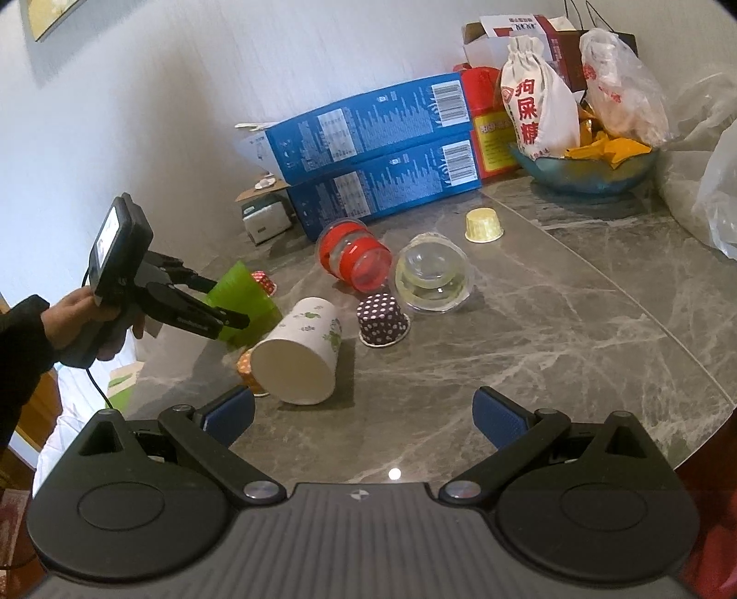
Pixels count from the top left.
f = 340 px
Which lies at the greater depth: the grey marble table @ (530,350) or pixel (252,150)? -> pixel (252,150)
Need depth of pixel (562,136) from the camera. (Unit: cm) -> 36.4 cm
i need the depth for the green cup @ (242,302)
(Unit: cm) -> 37.3 cm
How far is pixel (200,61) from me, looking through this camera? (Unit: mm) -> 553 mm
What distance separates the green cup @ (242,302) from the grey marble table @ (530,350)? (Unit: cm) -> 29.9 cm
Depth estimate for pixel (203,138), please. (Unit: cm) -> 65.4 cm
